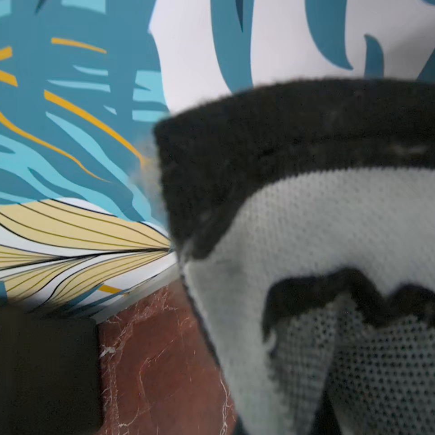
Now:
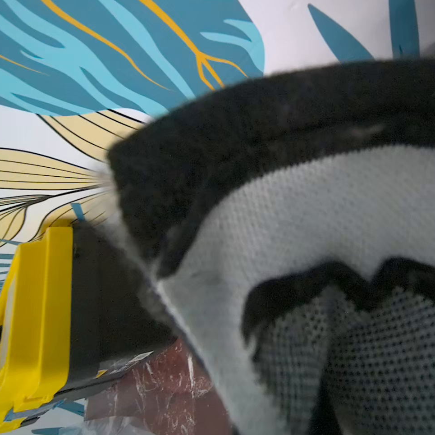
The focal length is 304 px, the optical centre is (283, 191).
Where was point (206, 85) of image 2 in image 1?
hidden
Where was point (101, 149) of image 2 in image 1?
[36, 231]
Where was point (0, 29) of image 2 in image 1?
out of view
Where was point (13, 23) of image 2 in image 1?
out of view
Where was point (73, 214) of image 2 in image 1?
out of view
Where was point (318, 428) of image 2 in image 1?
on the gripper
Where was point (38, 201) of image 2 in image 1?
out of view
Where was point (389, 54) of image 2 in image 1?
hidden
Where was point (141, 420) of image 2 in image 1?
out of view
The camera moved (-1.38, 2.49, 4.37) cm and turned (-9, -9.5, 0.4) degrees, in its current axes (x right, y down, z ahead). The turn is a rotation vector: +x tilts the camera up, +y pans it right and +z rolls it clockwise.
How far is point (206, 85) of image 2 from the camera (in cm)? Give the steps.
Same point in image 1: hidden, so can't triangulate
Depth ≈ 23.6 cm
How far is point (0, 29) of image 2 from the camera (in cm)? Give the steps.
Same point in image 1: out of view, so can't triangulate
Depth ≈ 17.2 cm
